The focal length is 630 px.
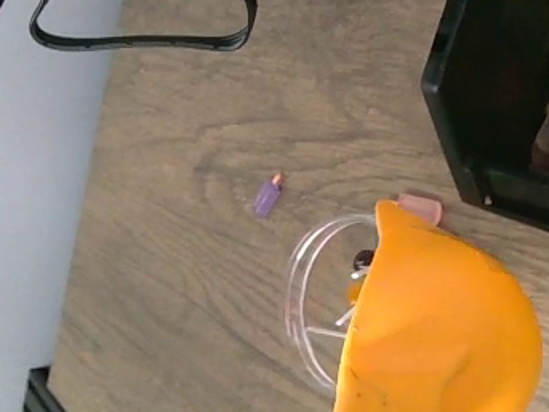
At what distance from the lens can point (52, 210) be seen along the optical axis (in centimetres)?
72.2

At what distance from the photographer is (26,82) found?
0.679m

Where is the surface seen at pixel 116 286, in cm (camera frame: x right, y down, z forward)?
(-14.4, 7.5, 59.6)

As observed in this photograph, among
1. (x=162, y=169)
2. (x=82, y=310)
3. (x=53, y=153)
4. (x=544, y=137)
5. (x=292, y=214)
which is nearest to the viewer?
(x=544, y=137)

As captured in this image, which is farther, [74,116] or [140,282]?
[74,116]

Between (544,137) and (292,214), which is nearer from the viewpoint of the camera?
(544,137)

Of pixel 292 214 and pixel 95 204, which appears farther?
pixel 95 204

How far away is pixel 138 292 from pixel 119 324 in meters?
0.046

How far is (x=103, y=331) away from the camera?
607 millimetres

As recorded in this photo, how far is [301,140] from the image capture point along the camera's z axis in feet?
1.343

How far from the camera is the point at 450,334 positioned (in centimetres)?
11.9

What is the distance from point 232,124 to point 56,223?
0.338m

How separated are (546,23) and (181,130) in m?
0.339

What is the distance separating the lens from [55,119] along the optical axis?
70.2cm

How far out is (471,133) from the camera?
0.244 meters

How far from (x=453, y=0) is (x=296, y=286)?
217 mm

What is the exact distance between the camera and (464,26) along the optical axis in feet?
0.738

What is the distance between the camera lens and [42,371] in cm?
74.2

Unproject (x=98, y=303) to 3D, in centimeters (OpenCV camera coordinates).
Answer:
(-16.7, 9.5, 62.3)

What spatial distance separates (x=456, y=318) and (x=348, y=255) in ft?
0.789

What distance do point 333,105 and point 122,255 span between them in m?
0.290

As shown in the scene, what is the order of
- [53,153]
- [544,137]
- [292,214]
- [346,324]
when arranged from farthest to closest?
1. [53,153]
2. [292,214]
3. [346,324]
4. [544,137]

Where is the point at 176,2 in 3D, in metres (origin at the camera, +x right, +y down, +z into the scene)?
(-0.081, -0.173, 0.564)
